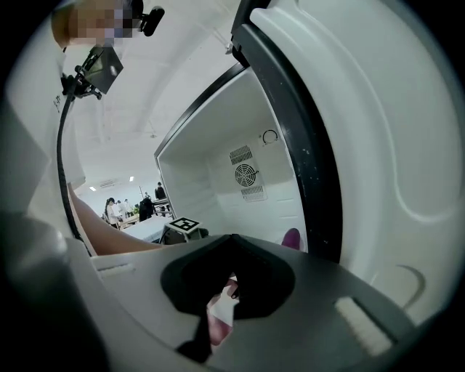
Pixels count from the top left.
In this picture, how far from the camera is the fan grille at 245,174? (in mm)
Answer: 403 millimetres
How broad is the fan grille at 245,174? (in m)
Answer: 0.077 metres
